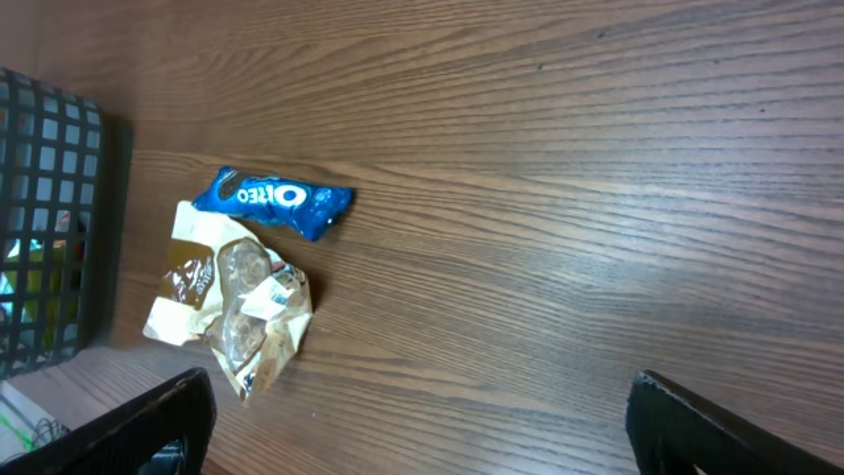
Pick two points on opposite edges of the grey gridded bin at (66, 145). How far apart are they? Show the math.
True size ≈ 34.5 cm
Edge pixels: (65, 91), (65, 358)
Size in pixels = 358 - 91 = 267 px
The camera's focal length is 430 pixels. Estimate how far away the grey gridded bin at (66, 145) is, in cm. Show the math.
Distance = focal length * true size / size in pixels = 430 * 34.5 / 267 = 55.6 cm
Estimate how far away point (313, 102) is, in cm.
43.6
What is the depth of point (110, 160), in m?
0.572
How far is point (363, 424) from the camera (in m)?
0.386
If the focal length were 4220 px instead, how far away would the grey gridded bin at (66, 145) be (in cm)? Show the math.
Distance = focal length * true size / size in pixels = 4220 * 34.5 / 267 = 545.3 cm
